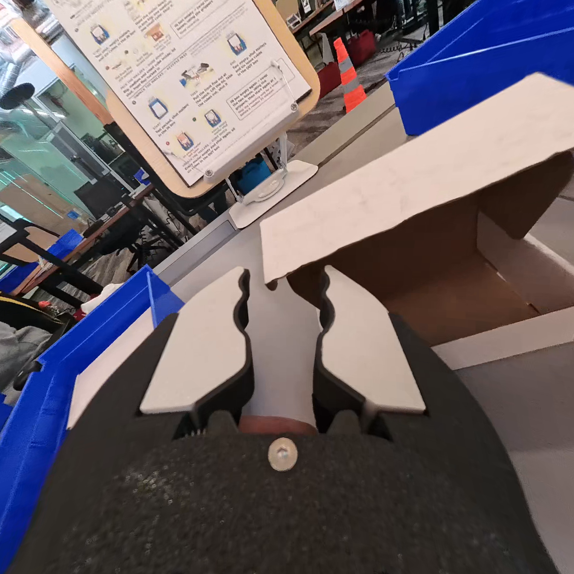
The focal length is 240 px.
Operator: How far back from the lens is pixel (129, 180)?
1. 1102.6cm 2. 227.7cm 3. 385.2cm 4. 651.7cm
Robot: 3. 385.2cm
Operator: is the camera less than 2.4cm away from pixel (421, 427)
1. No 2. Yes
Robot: 1. No
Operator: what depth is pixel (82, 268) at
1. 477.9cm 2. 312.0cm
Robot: 1. 477.9cm
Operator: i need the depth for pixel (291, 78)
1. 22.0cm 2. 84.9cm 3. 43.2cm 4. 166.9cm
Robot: 3. 43.2cm
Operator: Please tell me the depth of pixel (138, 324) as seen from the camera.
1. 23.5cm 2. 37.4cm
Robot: 2. 37.4cm
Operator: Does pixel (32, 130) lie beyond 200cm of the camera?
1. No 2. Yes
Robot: 2. Yes
